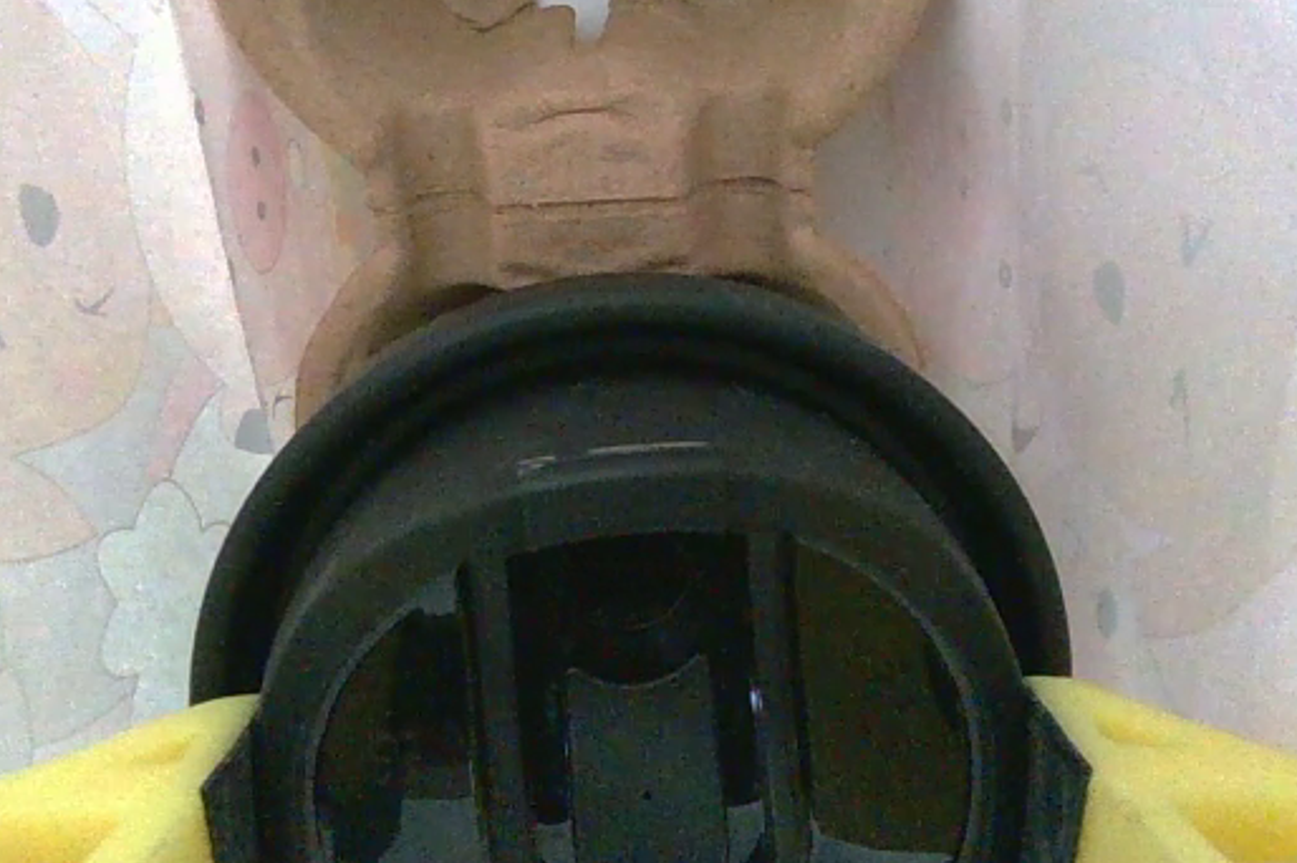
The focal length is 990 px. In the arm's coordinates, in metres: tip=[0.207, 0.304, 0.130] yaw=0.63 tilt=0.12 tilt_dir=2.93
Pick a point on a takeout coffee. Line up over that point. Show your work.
Takeout coffee: pixel (632, 634)
Where the gripper would land: (643, 742)
Offset right in the picture: about 0.000 m
Offset up in the picture: about 0.016 m
Picture right, in the arm's axes = (cos(yaw), sin(yaw)) = (cos(0.63), sin(0.63)) = (0.808, 0.589)
Picture up, in the arm's axes = (-sin(yaw), cos(yaw)) = (-0.589, 0.808)
Move = offset right * picture right + offset up * picture up = 0.000 * (0.808, 0.589) + 0.016 * (-0.589, 0.808) = (-0.009, 0.013) m
Goal = tip + move = (0.207, 0.304) + (-0.009, 0.013) = (0.198, 0.317) m
Length of the move = sqrt((-0.009)^2 + 0.013^2) = 0.016 m
Lined up already (within 0.02 m)? 0.016 < 0.02, so yes
